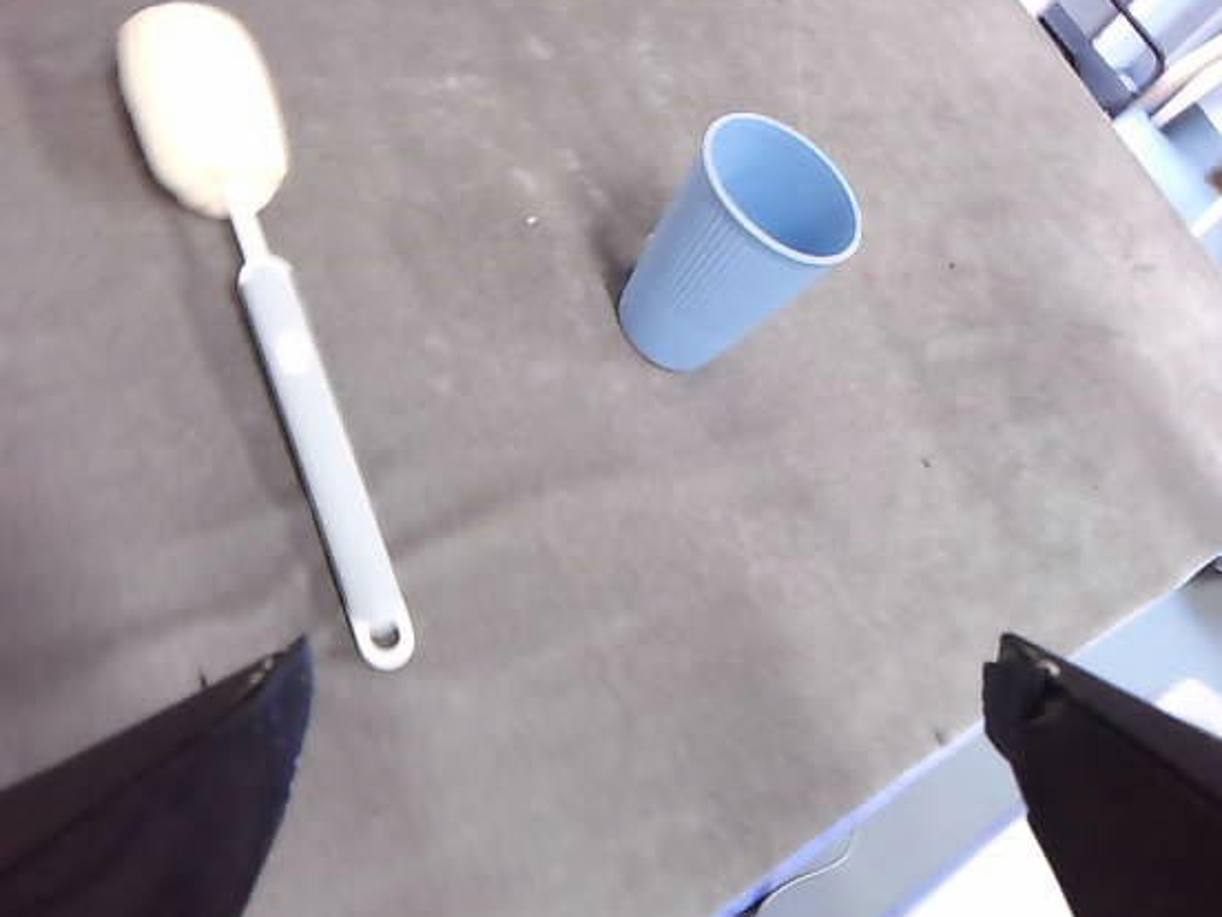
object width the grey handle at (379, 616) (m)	0.02
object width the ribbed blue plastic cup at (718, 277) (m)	0.07
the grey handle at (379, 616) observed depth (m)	0.36
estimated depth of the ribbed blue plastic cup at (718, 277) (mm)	428
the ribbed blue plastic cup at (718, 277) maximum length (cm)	12
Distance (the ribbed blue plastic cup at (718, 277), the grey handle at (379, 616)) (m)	0.20
